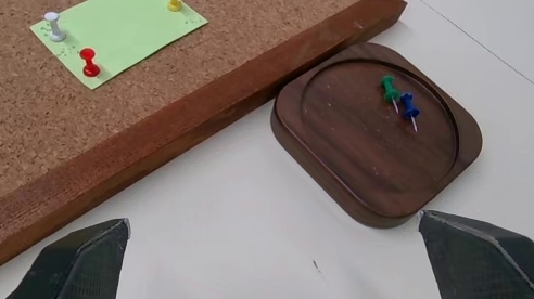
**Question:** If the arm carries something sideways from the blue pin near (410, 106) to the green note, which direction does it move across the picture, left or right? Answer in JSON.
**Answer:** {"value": "left"}

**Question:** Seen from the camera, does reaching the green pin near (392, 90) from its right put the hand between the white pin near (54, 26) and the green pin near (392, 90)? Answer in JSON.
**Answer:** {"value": "no"}

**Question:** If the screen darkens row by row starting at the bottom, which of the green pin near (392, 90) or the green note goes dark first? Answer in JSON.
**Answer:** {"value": "the green pin"}

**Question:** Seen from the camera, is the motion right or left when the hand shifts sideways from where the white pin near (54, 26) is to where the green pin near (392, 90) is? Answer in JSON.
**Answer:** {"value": "right"}

